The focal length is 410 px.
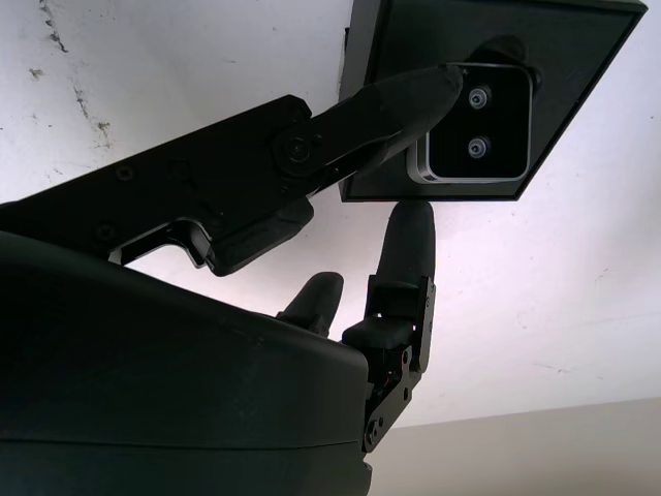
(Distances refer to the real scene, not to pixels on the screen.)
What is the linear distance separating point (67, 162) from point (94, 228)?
148 mm

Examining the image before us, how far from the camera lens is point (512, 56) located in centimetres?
13.4

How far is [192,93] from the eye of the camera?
0.169 m

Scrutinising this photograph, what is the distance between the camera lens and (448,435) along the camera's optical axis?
871 millimetres

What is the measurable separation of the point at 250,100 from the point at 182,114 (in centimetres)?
3.0

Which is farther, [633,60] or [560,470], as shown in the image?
[560,470]

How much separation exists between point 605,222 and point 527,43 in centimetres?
20.3

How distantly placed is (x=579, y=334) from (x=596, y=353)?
0.088m

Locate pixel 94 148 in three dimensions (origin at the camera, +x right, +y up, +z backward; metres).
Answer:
(-0.111, 0.045, -0.182)

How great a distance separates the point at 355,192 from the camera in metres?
0.174

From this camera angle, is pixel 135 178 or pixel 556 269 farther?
pixel 556 269

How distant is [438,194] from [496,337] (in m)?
0.284

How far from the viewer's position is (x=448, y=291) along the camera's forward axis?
0.327 meters

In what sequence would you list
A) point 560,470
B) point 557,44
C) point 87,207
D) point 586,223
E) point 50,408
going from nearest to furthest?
point 50,408
point 87,207
point 557,44
point 586,223
point 560,470

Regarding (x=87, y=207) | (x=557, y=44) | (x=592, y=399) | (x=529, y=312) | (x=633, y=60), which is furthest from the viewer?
(x=592, y=399)

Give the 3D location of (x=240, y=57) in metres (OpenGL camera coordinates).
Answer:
(-0.039, 0.076, -0.160)

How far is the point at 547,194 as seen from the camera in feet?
0.822

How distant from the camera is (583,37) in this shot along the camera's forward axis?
5.20 inches

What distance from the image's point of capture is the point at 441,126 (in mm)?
143

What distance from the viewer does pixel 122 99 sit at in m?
0.166

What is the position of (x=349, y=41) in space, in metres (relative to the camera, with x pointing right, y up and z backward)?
(0.004, 0.079, -0.154)

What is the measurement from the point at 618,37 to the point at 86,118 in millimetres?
204

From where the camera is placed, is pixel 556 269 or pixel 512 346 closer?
pixel 556 269
